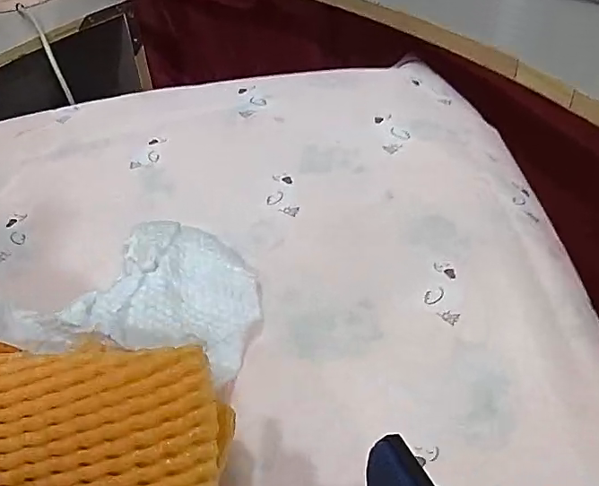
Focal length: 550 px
**Question:** Point <135, 97> and point <12, 29>: distance in meters?
**Answer:** 0.364 m

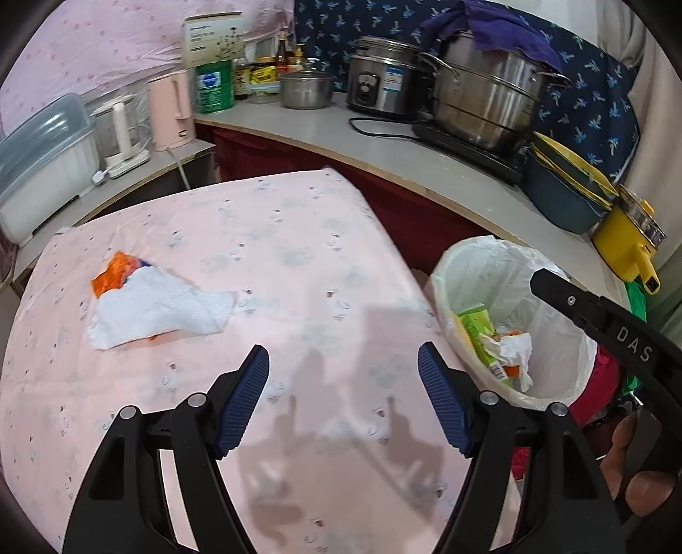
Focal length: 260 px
**Question:** Point <194, 166> and point <545, 147>: distance in meters?
**Answer:** 0.859 m

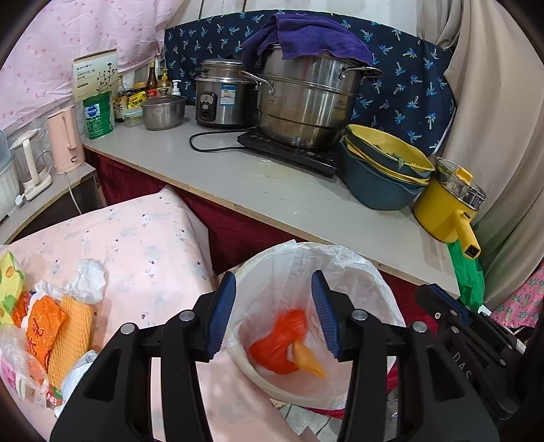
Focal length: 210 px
**Question:** Point <312, 176> and point <134, 359>: distance in meters?
**Answer:** 0.513 m

